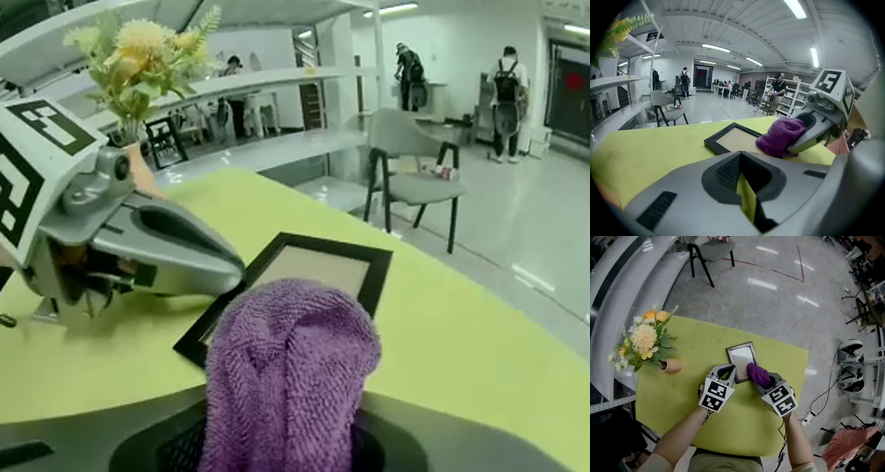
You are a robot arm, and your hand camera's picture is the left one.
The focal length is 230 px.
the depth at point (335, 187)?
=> 6.4 ft.
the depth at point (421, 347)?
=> 0.5 ft.
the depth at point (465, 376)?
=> 0.4 ft.
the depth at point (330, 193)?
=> 6.1 ft.
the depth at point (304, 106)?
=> 12.5 ft.
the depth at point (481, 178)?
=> 7.7 ft.
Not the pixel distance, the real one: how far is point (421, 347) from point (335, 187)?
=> 6.2 ft.
